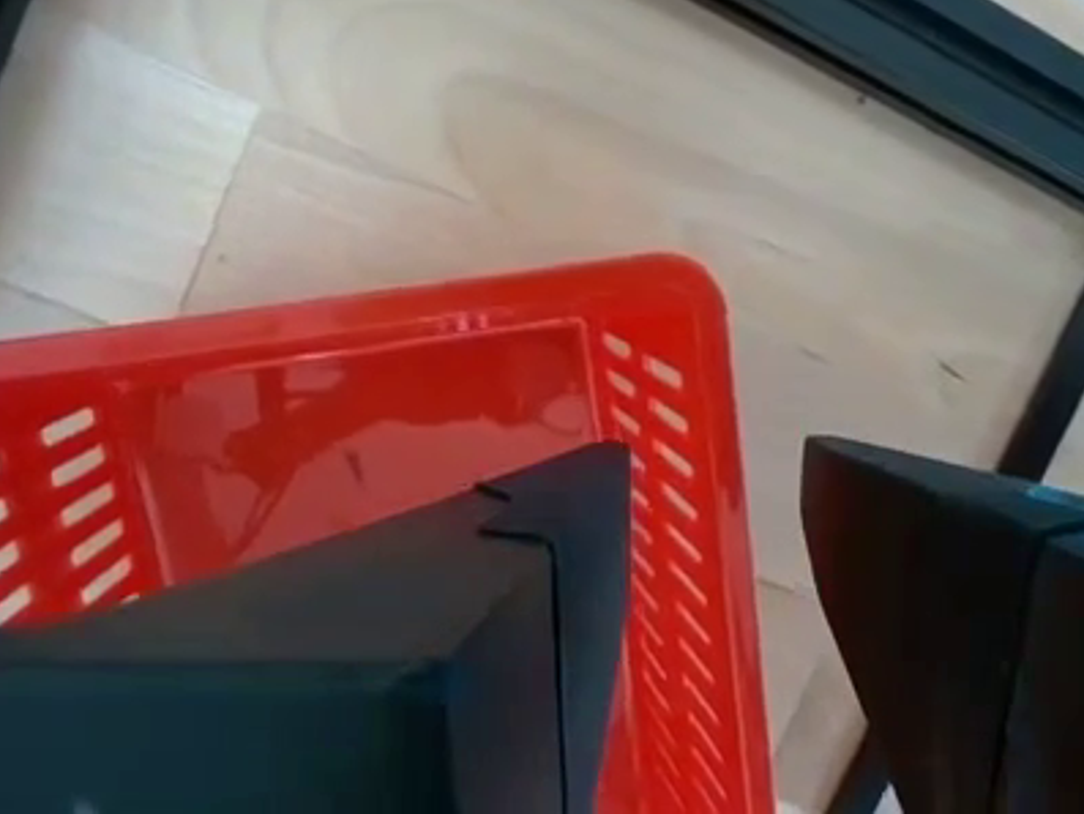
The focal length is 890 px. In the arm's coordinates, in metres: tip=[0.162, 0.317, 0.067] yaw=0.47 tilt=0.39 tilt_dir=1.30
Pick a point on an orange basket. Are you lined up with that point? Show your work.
Orange basket: pixel (53, 473)
Where the gripper would land: (598, 414)
Error right in the picture ~ -0.093 m
Error up in the picture ~ -0.006 m
Picture right, in the arm's axes = (cos(yaw), sin(yaw)) = (cos(0.47), sin(0.47)) = (0.892, 0.453)
Picture up, in the arm's axes = (-sin(yaw), cos(yaw)) = (-0.453, 0.892)
Move = error right * picture right + error up * picture up = -0.093 * (0.892, 0.453) + (-0.006) * (-0.453, 0.892) = (-0.080, -0.047) m
New position = tip + move = (0.162, 0.317) + (-0.080, -0.047) = (0.082, 0.270) m
Length of the move = sqrt((-0.080)**2 + (-0.047)**2) = 0.093 m
Lined up (within 0.02 m)? 0.093 >= 0.02, so no
